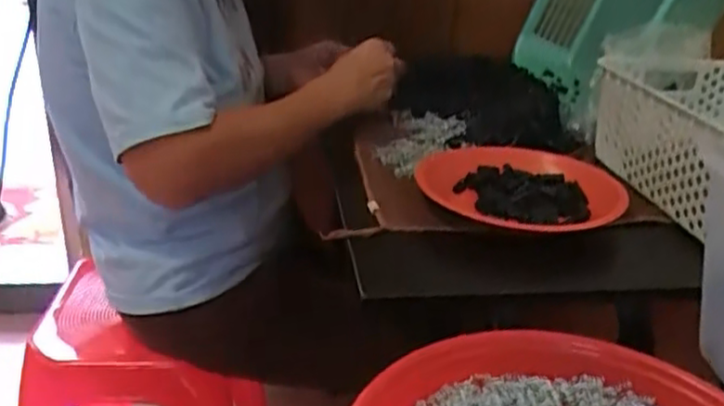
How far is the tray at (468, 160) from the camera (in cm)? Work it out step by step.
Opposite edges: (414, 174), (629, 204)
Physical size ~ 21.5 cm
Apparent size = sqrt((629 - 414)**2 + (204 - 174)**2) = 217 px
Focal length ~ 700 px
Depth = focal length * physical size / apparent size = 700 * 21.5 / 217 = 69.4 cm
